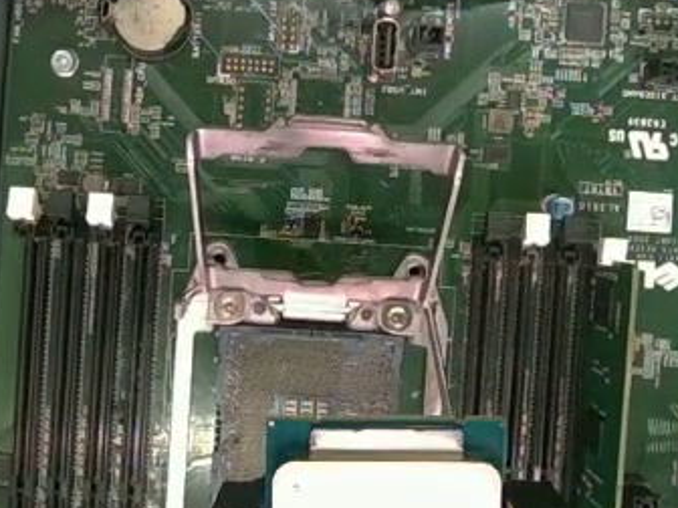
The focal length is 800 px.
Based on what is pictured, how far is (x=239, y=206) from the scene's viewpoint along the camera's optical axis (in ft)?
0.74

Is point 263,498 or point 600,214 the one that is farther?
point 600,214

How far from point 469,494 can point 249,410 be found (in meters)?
0.10

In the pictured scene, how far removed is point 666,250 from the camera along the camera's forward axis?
23.1cm

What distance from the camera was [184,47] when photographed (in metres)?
0.22

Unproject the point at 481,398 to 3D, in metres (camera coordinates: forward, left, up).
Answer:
(0.229, -0.040, -0.041)

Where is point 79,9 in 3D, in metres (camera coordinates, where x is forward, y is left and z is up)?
(0.222, 0.074, 0.070)

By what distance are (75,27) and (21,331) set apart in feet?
0.29

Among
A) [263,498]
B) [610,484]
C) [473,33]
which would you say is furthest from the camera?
[473,33]

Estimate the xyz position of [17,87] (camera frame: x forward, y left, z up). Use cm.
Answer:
(22.3, 9.1, 4.7)

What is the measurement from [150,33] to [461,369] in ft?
0.42

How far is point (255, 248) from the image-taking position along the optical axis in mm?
227

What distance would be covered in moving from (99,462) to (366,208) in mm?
104

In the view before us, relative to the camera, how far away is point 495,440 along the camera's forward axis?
0.15 meters

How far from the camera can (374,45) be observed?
0.696 ft

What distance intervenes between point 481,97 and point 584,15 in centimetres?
3.8

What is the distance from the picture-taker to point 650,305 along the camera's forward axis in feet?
0.76

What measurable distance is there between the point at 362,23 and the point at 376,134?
0.219ft

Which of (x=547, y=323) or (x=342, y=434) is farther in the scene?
(x=547, y=323)

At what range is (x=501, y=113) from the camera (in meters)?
0.23

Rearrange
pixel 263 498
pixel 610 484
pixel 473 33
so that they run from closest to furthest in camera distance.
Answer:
pixel 263 498, pixel 610 484, pixel 473 33

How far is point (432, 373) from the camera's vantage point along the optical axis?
0.23 metres
